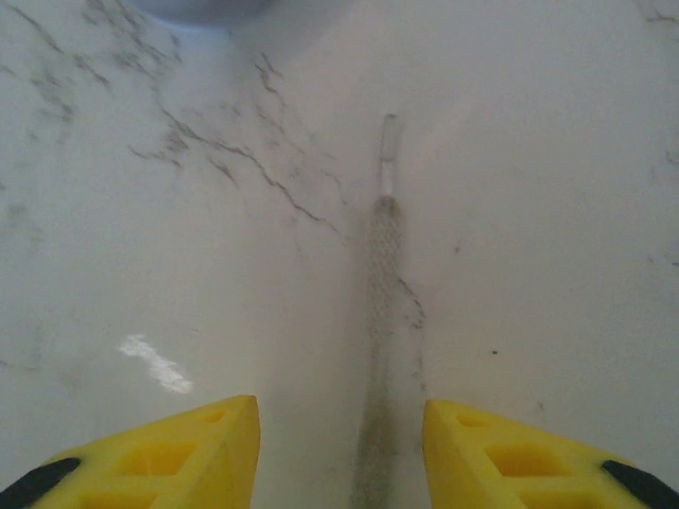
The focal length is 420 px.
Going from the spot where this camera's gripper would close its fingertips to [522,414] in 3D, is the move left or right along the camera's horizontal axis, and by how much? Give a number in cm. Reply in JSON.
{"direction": "right", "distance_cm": 4.1}

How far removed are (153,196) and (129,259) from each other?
1.7cm

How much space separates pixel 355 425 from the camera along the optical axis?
0.10m

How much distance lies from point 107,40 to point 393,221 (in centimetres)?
8.1

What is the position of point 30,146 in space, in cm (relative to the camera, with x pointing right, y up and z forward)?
(-7.8, 2.8, 10.4)

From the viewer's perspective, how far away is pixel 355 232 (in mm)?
95

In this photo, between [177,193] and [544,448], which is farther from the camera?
[177,193]

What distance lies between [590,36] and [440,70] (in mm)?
30

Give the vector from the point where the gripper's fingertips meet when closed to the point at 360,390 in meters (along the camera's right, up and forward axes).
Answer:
(0.004, 0.005, 0.005)

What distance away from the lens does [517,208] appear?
0.294ft

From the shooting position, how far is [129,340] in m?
0.10

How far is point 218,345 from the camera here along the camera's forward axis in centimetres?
10.2

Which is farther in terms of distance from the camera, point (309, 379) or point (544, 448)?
point (309, 379)

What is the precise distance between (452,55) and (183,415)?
9.2 cm

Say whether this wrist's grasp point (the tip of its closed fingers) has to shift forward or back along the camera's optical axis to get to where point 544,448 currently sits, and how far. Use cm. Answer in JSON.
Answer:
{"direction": "back", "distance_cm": 2.4}

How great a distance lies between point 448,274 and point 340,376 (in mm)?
35

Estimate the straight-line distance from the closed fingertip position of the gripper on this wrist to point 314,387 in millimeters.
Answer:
11

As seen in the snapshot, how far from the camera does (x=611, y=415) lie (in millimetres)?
91

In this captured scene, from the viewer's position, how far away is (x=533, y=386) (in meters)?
0.09

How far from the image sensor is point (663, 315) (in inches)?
3.45

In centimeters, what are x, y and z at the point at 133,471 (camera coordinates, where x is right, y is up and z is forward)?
(-3.4, -3.5, 6.8)

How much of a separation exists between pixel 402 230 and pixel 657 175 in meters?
0.05

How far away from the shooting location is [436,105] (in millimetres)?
90

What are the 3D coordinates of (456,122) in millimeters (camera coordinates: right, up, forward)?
(25, 29, 90)
